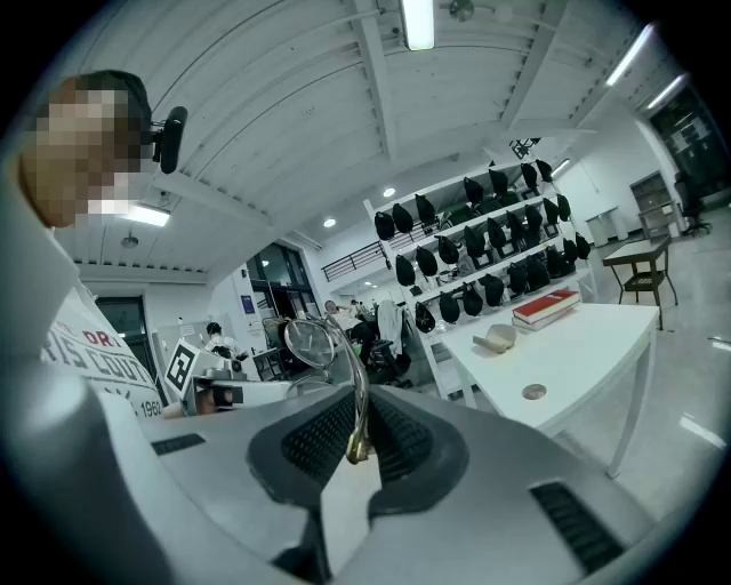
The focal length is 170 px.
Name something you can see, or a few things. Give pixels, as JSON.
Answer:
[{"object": "glasses", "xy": [305, 339]}]

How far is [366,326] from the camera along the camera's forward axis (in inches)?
102.12

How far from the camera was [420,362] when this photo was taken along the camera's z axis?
2006 millimetres

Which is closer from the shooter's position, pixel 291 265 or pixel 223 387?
pixel 223 387

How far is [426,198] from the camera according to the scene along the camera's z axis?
54.68 inches

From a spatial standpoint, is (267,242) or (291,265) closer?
(267,242)

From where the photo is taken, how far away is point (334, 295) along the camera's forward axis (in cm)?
636.1

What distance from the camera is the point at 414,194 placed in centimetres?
131.4

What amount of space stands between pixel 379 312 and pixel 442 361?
946mm

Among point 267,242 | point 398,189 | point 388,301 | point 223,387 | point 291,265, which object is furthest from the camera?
point 291,265

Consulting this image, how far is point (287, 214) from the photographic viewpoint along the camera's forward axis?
211.2 cm

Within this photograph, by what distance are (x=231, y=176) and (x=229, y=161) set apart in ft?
0.624

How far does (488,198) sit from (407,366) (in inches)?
75.78

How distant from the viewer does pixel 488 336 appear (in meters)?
0.620

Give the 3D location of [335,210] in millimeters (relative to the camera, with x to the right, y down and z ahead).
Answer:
(-1010, -2859, 5346)

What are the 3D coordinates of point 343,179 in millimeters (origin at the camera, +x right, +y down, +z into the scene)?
(-287, -1501, 1960)

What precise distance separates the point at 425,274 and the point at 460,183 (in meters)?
0.935

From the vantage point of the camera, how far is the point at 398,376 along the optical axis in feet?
5.081
